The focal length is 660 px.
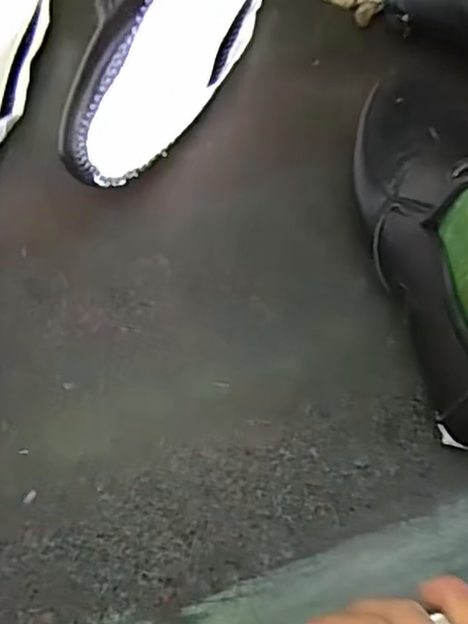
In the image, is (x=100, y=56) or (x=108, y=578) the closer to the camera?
(x=108, y=578)

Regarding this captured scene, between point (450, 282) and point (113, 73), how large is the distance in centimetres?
26.2

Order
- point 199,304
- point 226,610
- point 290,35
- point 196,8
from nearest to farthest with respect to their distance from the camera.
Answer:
point 226,610 < point 199,304 < point 196,8 < point 290,35

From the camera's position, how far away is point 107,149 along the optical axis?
46.6 centimetres

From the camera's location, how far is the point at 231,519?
363 millimetres

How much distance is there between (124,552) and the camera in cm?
36.4

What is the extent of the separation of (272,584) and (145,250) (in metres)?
0.241

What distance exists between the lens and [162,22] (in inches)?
18.72

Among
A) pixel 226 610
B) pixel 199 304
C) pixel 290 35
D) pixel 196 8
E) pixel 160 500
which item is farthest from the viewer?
pixel 290 35

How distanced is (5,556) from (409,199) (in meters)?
0.308

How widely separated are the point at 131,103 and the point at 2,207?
12.6cm

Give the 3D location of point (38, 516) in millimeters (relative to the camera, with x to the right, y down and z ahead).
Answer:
(-111, 117, 381)

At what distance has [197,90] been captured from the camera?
0.516 meters

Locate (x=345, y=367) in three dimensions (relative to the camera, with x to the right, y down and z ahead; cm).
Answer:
(6.8, 3.4, 39.9)

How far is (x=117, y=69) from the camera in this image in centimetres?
45.5

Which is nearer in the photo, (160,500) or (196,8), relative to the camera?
(160,500)

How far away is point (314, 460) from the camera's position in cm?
37.3

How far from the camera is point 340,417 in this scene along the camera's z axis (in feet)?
1.260

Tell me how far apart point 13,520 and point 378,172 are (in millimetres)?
302

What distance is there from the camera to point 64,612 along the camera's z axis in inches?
13.84

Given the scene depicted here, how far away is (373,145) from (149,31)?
0.171m

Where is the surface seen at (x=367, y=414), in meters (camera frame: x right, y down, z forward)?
(0.079, 0.061, 0.382)

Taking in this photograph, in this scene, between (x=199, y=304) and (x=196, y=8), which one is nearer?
(x=199, y=304)
